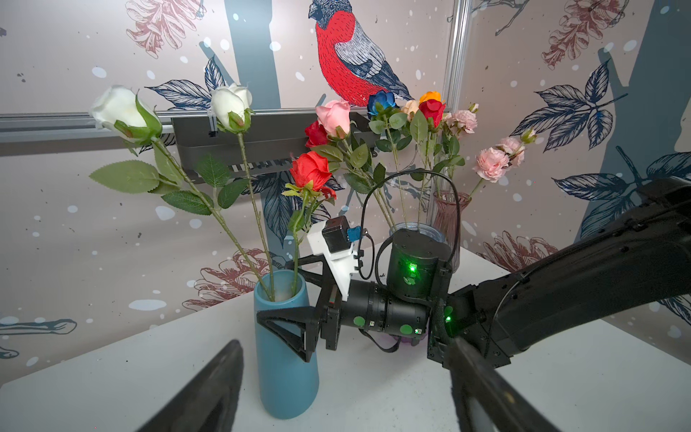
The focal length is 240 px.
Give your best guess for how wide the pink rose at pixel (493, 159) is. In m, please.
0.072 m.
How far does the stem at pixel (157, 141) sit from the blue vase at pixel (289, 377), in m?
0.343 m.
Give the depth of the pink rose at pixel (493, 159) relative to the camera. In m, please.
0.549 m.
